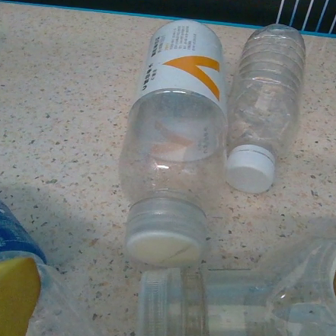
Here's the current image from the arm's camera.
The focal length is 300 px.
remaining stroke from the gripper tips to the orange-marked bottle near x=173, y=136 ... 93 millimeters
